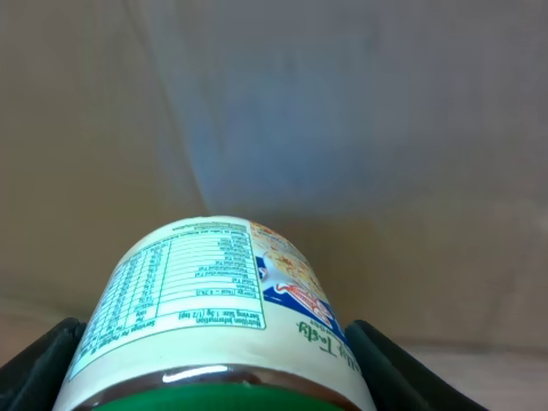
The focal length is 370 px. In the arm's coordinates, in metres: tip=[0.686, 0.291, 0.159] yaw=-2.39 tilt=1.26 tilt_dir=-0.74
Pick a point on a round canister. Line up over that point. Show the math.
Round canister: at (217, 308)
Where the gripper would land: (223, 339)
Offset right in the image ≈ 0.005 m
Offset up in the image ≈ -0.008 m (measured parallel to the ground, though from here the point appears above the landing spot)
Image right, in the arm's axes = (cos(yaw), sin(yaw)) = (cos(-2.39), sin(-2.39)) = (-0.731, -0.683)
Image up, in the arm's axes = (-sin(yaw), cos(yaw)) = (0.683, -0.731)
Move = offset right × image right + offset up × image up = 0.005 × (-0.731, -0.683) + (-0.008) × (0.683, -0.731) = (-0.009, 0.002) m
Goal = tip + move = (0.686, 0.291) + (-0.009, 0.002) = (0.677, 0.293) m
Length of the move = √((-0.009)² + 0.002²) = 0.009 m
Lined up before moving (within 0.02 m)? 0.009 < 0.02, so yes
